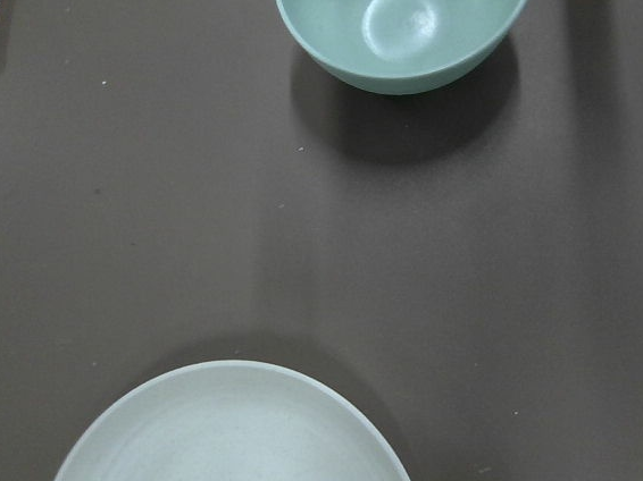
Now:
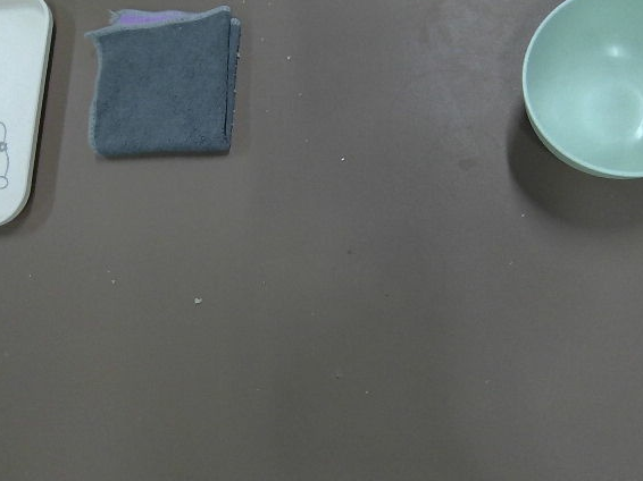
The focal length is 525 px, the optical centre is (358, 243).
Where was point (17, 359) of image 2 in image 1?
out of view
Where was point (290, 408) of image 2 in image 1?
[0, 382]
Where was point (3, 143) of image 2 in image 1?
out of view
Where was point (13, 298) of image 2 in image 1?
out of view
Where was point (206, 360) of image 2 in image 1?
out of view
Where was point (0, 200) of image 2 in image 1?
out of view
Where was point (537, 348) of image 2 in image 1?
[300, 313]
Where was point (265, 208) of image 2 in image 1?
[9, 138]
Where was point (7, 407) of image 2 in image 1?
out of view
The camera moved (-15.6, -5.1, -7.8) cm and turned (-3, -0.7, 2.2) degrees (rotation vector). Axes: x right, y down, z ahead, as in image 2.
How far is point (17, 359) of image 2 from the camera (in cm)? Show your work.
Same point in image 1: out of view, so can't triangulate
Estimated depth ≈ 44.0 cm
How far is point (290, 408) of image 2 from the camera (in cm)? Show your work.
Same point in image 1: (0, 382)
Lens distortion: small
Corrected for the turn = (0, 382) rotated by (3, 0.7, -2.2) degrees = (19, 365)
Shift in x = 19 - 290 = -271 px
Pixels from centre = 19 - 358 = -339 px
Depth = (focal length × move right - pixels from centre × move ahead) / shift = (525 × (-15.6) - (-339) × (-7.8)) / (-271) = (-8190 - 2644.2) / (-271) = -10834.2 / (-271) = 40.0 cm
